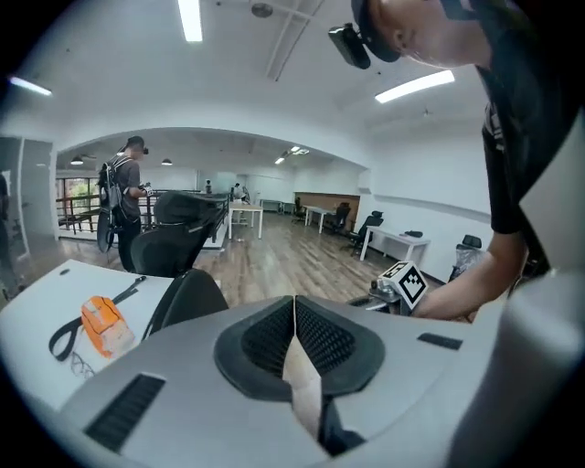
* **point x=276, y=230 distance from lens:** 4.46 m
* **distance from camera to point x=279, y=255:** 2.64 m
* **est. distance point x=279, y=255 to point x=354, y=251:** 1.80 m
